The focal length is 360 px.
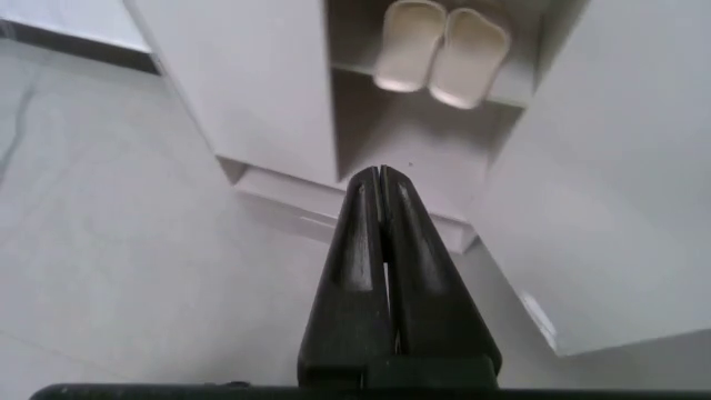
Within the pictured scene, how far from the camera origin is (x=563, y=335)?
55.3 cm

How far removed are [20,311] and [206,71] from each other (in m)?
0.751

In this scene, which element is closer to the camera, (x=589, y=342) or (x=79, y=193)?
(x=589, y=342)

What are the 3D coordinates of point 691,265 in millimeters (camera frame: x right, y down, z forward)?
(314, 61, 335)

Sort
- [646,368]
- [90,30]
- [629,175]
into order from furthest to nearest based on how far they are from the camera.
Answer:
[90,30] > [646,368] > [629,175]

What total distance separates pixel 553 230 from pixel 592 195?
0.092m

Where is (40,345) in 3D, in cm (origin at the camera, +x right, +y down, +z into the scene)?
(-68.5, 32.2, 80.2)

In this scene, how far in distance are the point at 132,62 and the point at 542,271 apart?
3.954 ft

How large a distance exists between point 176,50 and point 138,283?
1.855 feet

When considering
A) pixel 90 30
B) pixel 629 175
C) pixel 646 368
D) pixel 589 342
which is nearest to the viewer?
pixel 629 175

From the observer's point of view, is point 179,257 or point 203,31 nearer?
point 203,31

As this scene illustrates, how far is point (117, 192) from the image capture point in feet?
3.073

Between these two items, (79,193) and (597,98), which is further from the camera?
(79,193)

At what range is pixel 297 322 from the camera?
788mm

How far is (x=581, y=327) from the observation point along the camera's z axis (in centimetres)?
50.9

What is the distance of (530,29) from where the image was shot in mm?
597

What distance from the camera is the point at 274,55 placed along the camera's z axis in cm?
49.2

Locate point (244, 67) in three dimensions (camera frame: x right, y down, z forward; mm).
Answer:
(-155, -190, 527)

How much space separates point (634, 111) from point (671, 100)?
1.22 inches

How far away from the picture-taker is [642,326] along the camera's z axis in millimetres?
410

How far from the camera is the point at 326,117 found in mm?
570

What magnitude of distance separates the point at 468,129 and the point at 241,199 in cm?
56.2

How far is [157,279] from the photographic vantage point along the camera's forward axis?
0.842 m
